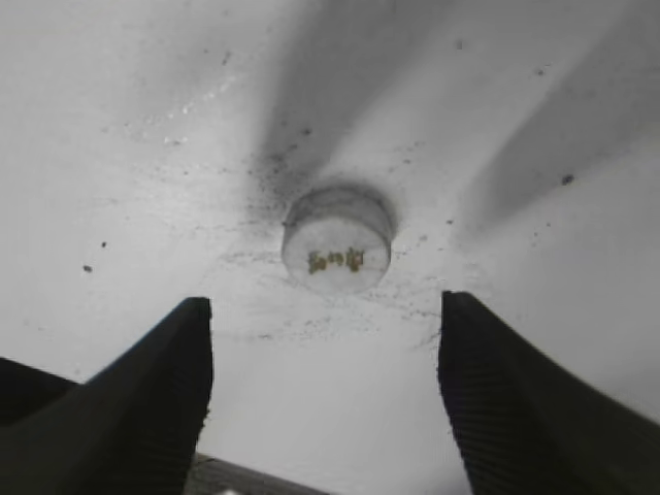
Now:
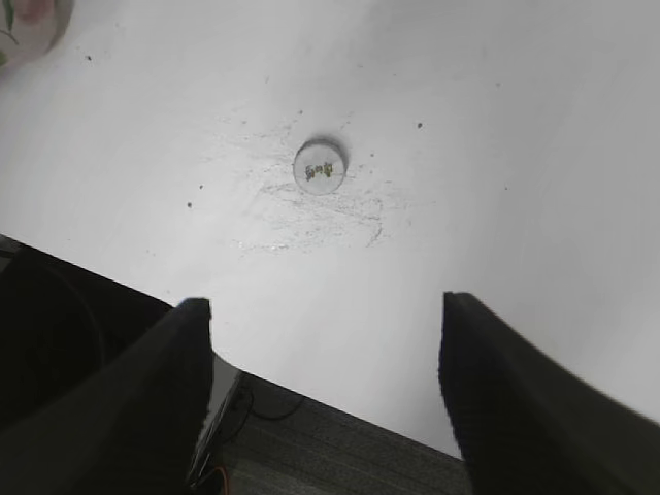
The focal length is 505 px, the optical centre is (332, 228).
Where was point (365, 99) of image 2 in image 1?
[456, 118]
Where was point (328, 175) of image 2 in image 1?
[354, 269]
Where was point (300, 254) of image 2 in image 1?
[293, 348]
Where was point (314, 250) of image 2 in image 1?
[317, 345]
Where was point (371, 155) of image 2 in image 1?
[448, 222]
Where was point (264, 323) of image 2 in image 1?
[234, 417]
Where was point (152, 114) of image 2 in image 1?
out of view
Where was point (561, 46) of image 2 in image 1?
out of view
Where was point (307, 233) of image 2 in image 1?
[308, 324]
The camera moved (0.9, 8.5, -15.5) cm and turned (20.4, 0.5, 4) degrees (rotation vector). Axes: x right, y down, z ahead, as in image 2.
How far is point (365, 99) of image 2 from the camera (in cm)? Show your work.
Same point in image 1: (456, 118)
Lens distortion: small
Corrected for the turn = (456, 118) rotated by (-20.4, -0.5, -4) degrees = (448, 292)
Parallax in y = 292 − 99 = 193 px
Pixels from centre = 292 − 228 = 64 px
Depth = (focal length × move down − pixels from centre × move ahead) ÷ parallax = (505 × 8.5 − 64 × (-15.5)) ÷ 193 = (4292.5 − (-992)) ÷ 193 = 5284.5 ÷ 193 = 27.4 cm
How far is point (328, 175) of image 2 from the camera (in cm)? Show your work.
Same point in image 1: (354, 269)
Lens distortion: small
Corrected for the turn = (354, 269) rotated by (-20.4, -0.5, -4) degrees = (361, 462)
Parallax in y = 462 − 175 = 287 px
Pixels from centre = 462 − 228 = 234 px
Depth = (focal length × move down − pixels from centre × move ahead) ÷ parallax = (505 × 8.5 − 234 × (-15.5)) ÷ 287 = (4292.5 − (-3627)) ÷ 287 = 7919.5 ÷ 287 = 27.6 cm
